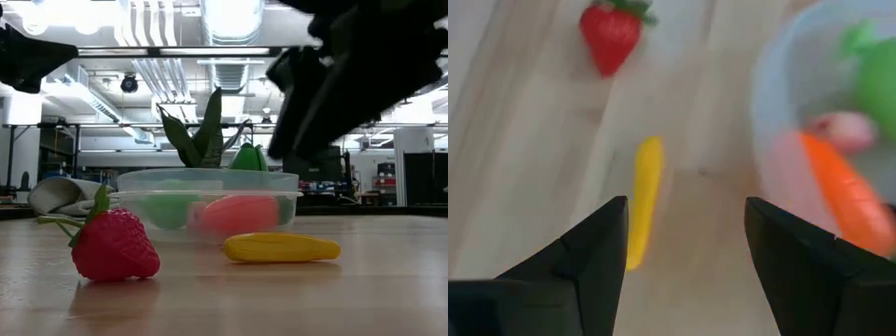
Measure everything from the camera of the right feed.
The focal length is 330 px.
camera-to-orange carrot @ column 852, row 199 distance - 136 millimeters
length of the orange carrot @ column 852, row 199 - 60 millimeters
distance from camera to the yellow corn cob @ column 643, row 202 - 159 millimeters
